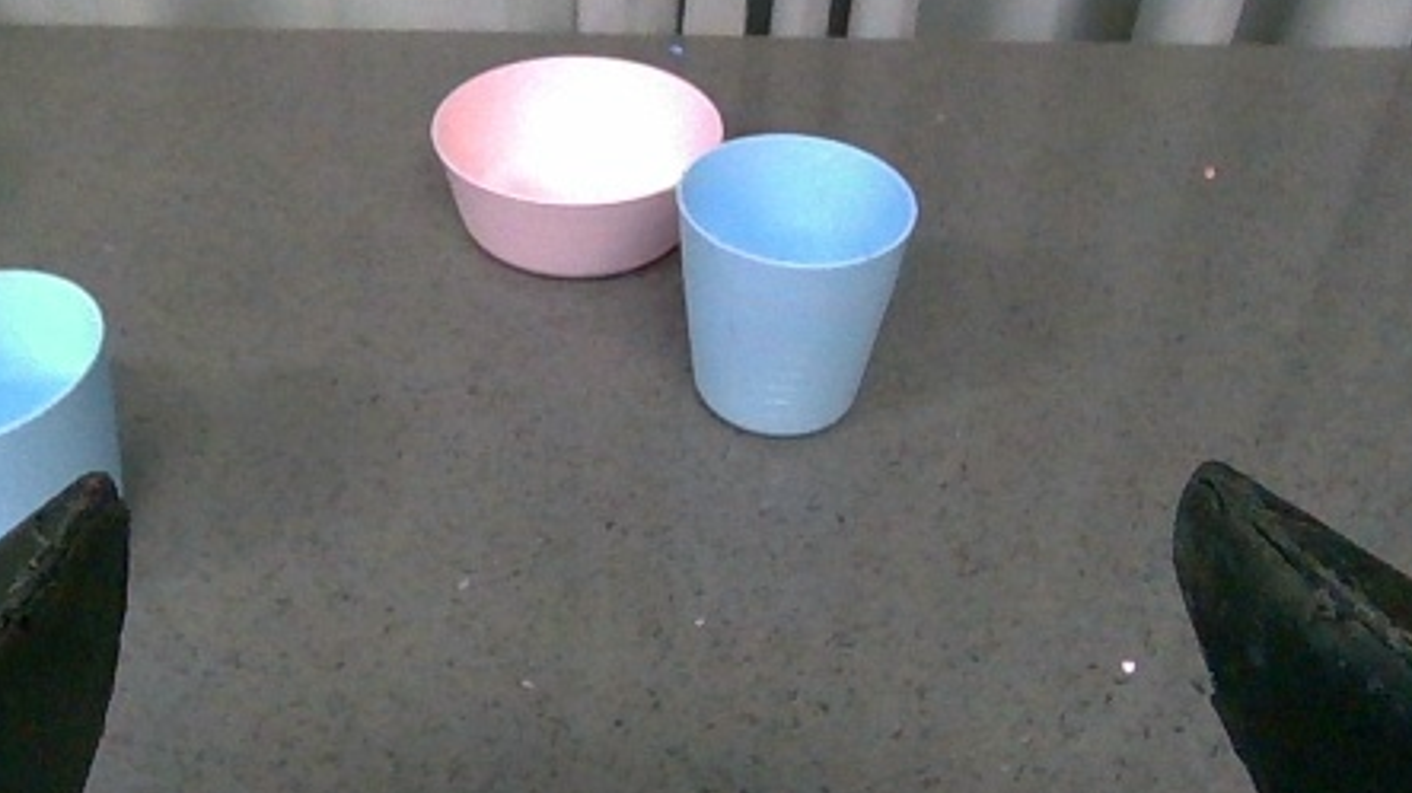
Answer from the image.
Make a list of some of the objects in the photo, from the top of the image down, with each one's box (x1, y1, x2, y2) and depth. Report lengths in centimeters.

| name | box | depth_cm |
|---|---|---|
| pink bowl | [430, 57, 724, 277] | 57.1 |
| light blue cup | [679, 134, 918, 436] | 45.1 |

